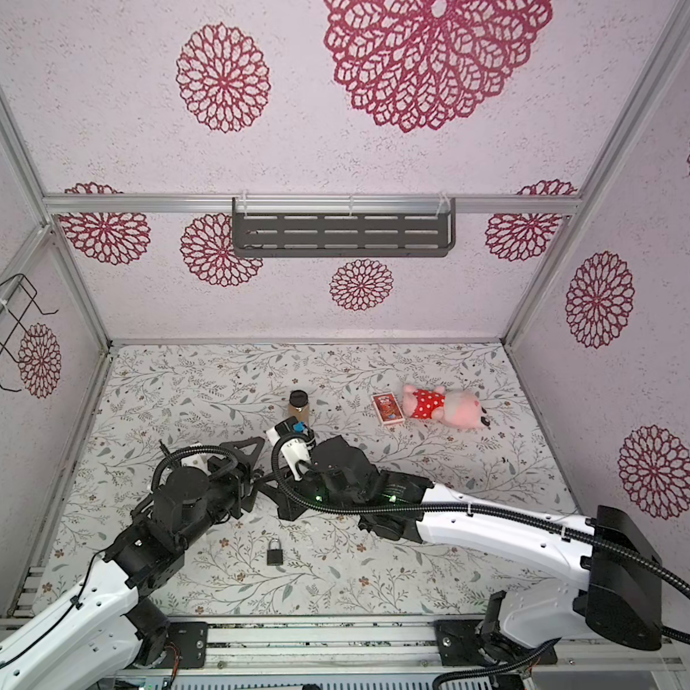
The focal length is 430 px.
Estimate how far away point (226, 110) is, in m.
0.82
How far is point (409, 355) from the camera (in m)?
1.21
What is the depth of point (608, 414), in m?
0.92
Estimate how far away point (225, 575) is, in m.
0.83
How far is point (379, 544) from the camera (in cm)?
86.9
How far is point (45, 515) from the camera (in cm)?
95.9
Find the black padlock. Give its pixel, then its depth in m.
(273, 556), 0.850 m
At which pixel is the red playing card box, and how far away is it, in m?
(386, 405), 1.070 m
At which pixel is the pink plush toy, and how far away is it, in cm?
(462, 409), 100.8 cm
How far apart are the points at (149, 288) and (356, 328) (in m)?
0.59
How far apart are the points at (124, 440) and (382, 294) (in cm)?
76.8
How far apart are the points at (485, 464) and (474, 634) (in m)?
0.36
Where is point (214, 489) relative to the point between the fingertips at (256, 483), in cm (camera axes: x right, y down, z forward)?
-5.9, -0.9, -7.8
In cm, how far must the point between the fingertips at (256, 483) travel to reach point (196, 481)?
17.5
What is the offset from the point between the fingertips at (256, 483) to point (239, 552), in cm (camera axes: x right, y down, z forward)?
-4.4, 16.9, 13.0
